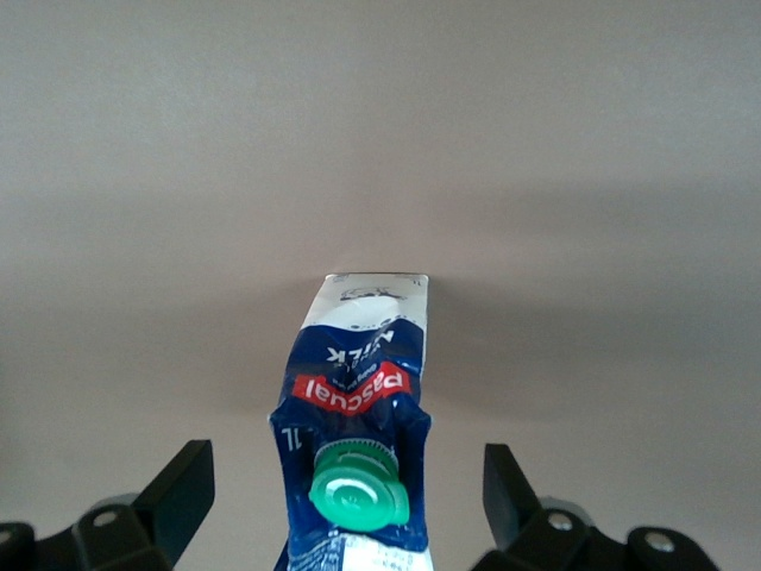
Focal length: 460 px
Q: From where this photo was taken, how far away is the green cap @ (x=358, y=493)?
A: It's 6.0 inches away.
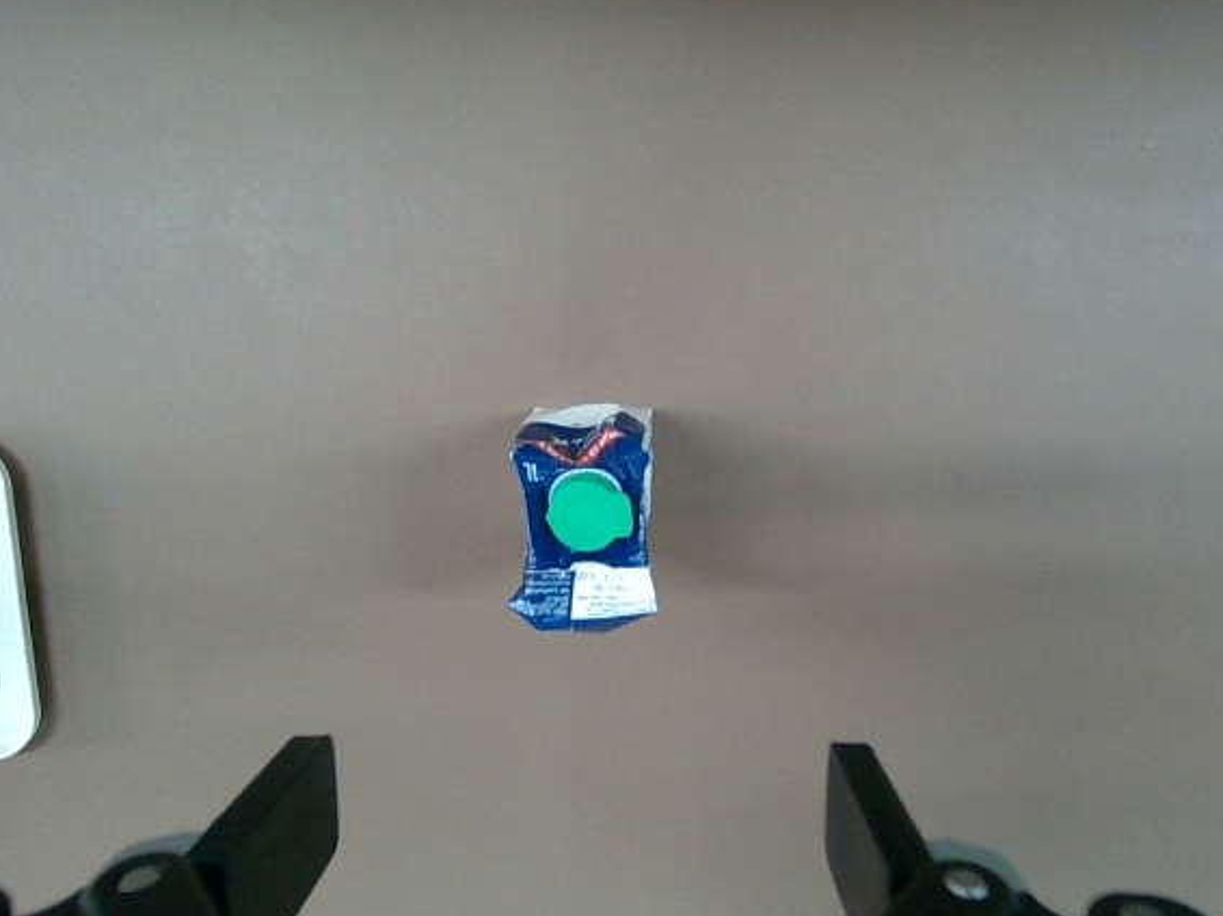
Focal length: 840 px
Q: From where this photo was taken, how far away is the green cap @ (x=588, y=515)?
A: It's 13.4 inches away.
